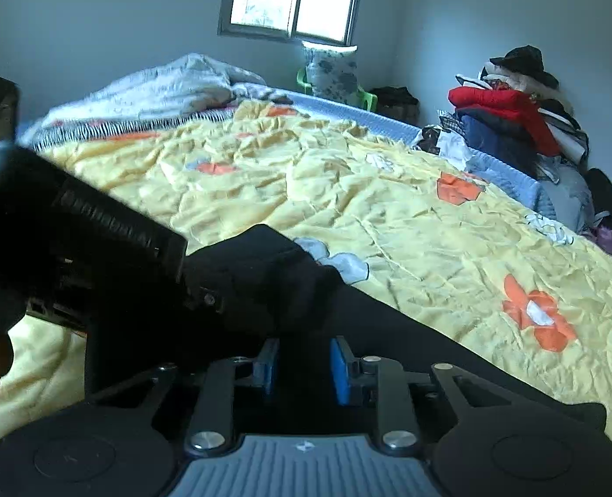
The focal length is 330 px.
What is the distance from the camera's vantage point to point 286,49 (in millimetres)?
1991

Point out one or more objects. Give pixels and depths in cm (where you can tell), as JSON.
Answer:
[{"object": "black pants", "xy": [273, 276]}, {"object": "bed", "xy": [352, 193], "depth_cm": 40.6}]

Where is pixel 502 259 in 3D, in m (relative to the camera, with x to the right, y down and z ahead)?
(0.223, 0.009, 0.323)

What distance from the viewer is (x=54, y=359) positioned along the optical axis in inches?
5.61

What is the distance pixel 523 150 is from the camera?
1370 mm

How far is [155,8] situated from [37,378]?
2075mm

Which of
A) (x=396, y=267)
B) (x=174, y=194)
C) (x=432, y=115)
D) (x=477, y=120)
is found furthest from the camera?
(x=432, y=115)

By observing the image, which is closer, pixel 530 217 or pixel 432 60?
pixel 530 217

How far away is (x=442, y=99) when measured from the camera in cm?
229.7

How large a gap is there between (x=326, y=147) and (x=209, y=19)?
1.722m

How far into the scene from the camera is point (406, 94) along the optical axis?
2.472 metres

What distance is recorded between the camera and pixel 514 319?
0.236 metres

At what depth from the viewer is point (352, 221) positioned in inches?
13.60

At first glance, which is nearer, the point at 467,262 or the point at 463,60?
the point at 467,262

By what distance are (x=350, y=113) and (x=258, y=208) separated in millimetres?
909

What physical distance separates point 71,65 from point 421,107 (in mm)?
2586

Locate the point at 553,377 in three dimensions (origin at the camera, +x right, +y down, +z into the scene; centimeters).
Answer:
(19.0, 9.5, 18.2)

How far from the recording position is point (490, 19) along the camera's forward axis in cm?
173.1
